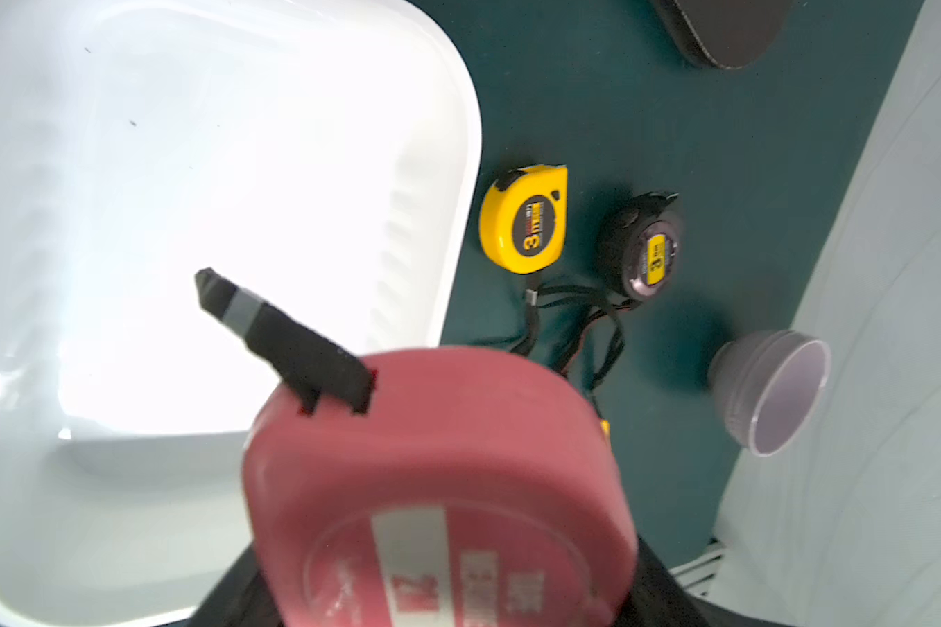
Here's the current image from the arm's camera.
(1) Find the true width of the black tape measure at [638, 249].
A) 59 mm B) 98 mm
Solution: A
